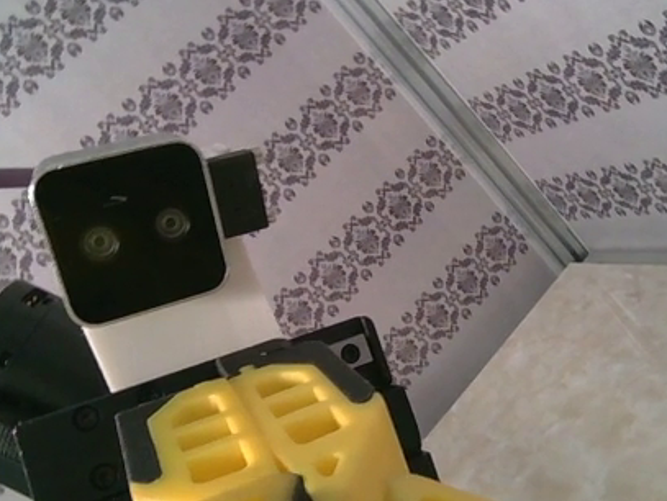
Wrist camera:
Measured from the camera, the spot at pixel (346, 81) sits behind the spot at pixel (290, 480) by 27.2 inches.
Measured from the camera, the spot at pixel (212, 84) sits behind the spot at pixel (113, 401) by 22.3 inches.
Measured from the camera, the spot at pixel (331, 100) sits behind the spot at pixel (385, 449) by 25.7 inches.
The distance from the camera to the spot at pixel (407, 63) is 30.7 inches.
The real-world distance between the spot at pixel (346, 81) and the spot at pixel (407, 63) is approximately 3.0 inches.
